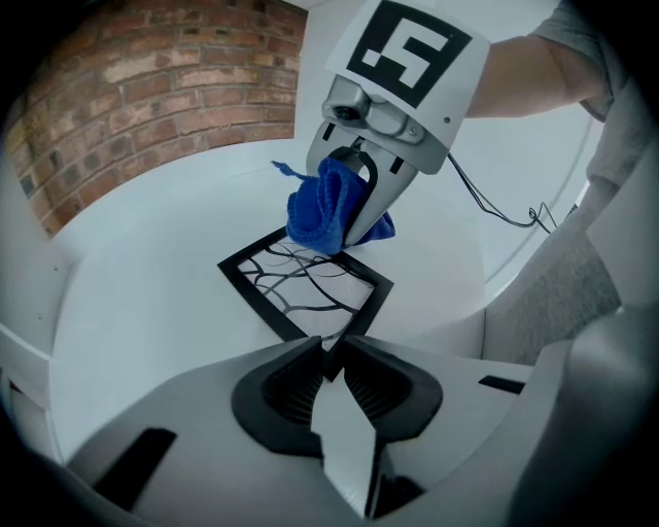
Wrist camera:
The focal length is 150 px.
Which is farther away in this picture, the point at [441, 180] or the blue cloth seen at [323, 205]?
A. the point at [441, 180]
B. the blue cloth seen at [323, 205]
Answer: A.
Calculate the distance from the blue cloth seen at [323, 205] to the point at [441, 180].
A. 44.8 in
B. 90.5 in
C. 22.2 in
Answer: C.
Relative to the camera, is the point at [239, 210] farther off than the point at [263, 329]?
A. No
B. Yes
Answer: B.
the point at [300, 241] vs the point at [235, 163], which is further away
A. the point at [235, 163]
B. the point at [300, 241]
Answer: A.
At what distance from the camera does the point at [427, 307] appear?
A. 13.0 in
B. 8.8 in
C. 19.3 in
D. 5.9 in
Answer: D.
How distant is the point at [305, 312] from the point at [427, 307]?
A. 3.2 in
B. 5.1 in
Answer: B.
